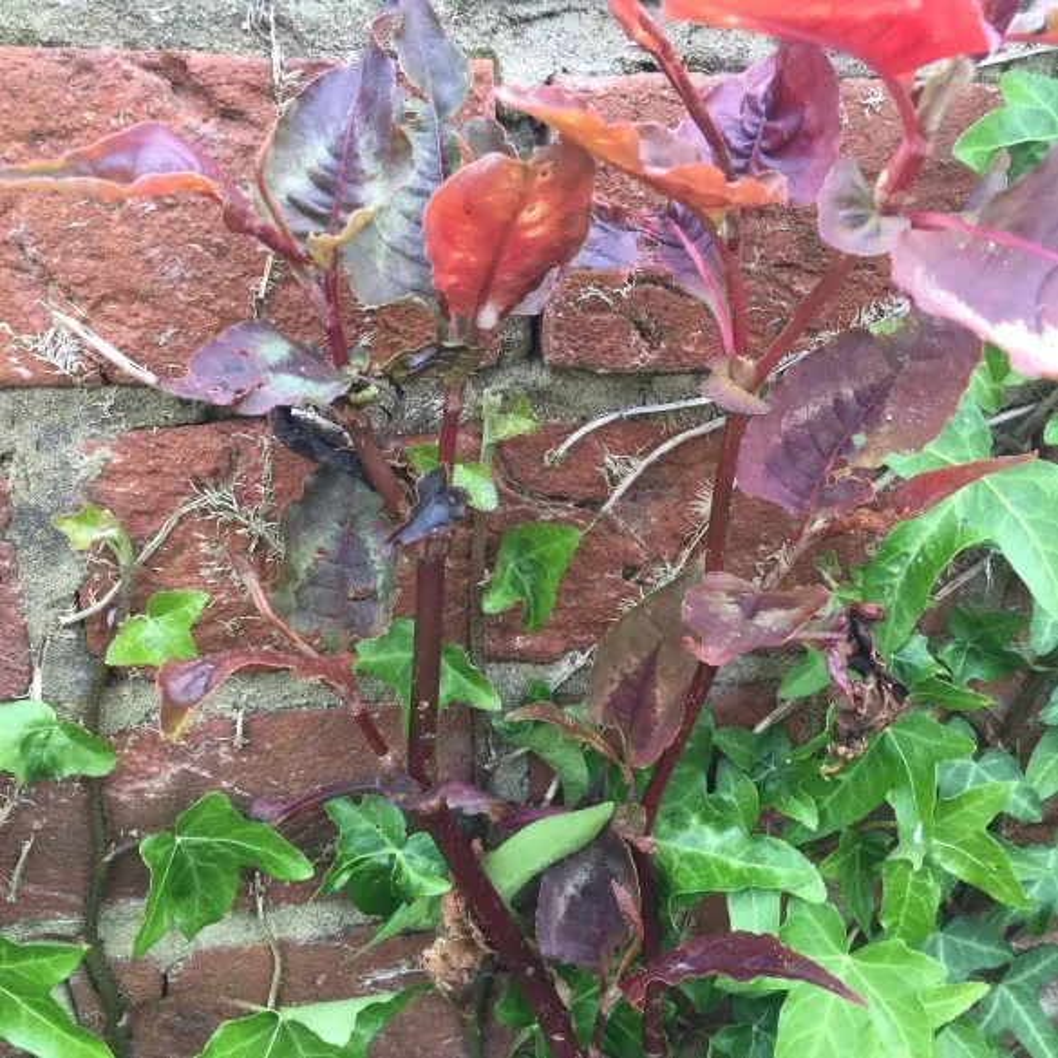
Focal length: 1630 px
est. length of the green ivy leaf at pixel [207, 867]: 4.6 cm
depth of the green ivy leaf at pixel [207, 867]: 41.9 cm
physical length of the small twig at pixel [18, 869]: 1.9 cm
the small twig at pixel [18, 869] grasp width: 0.2 cm
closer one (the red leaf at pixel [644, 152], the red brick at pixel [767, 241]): the red leaf
